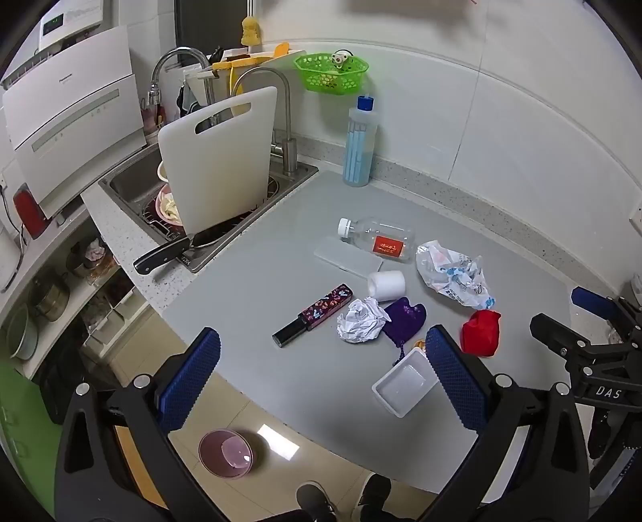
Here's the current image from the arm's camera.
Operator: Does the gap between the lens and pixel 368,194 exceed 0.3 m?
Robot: Yes.
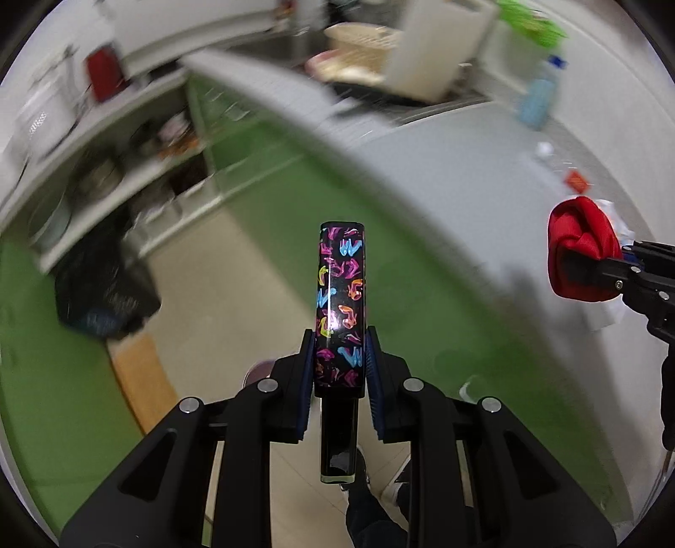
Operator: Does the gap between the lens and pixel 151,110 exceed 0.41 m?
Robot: Yes.
